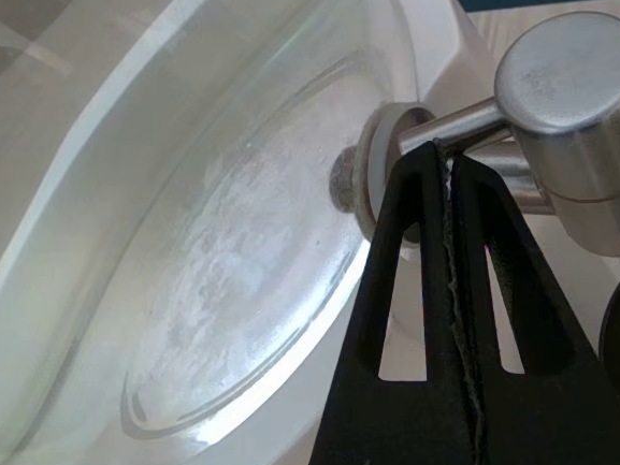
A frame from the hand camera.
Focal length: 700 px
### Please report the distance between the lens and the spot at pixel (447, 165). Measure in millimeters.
Its depth is about 119 mm.

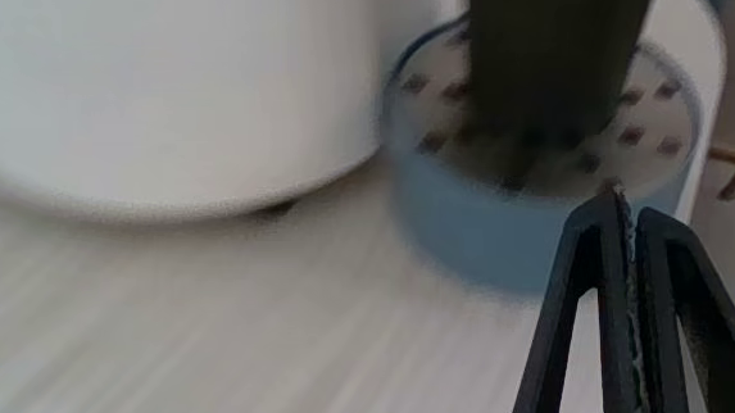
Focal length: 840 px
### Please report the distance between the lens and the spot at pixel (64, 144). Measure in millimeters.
Its depth is about 310 mm.

